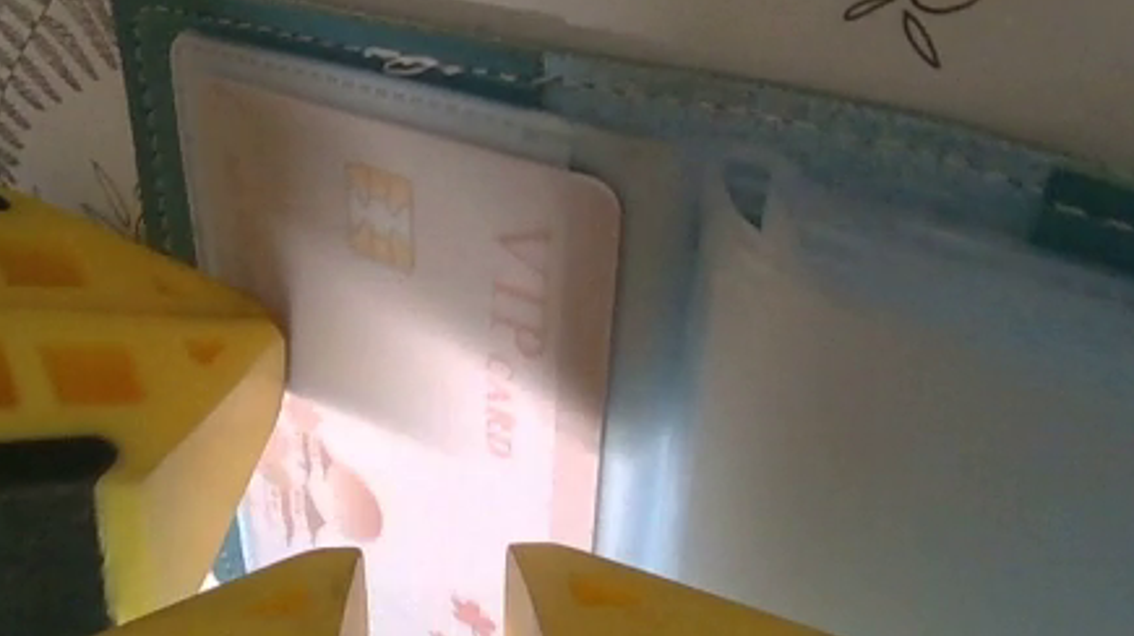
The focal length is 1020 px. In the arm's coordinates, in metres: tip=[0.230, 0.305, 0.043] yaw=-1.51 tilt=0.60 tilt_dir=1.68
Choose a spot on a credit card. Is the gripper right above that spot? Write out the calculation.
Credit card: at (470, 308)
Where the gripper would land: (554, 449)
Gap right in the image ≈ -0.010 m
Gap up in the image ≈ 0.014 m
Image right, in the arm's axes = (cos(yaw), sin(yaw)) = (cos(-1.51), sin(-1.51)) = (0.061, -0.998)
Image up, in the arm's axes = (-sin(yaw), cos(yaw)) = (0.998, 0.061)
Move = gap right × image right + gap up × image up = -0.010 × (0.061, -0.998) + 0.014 × (0.998, 0.061) = (0.013, 0.011) m
Target = tip + move = (0.230, 0.305) + (0.013, 0.011) = (0.243, 0.316) m
Distance to move = √(0.013² + 0.011²) = 0.017 m
Lined up (within 0.02 m)? 0.017 < 0.02, so yes
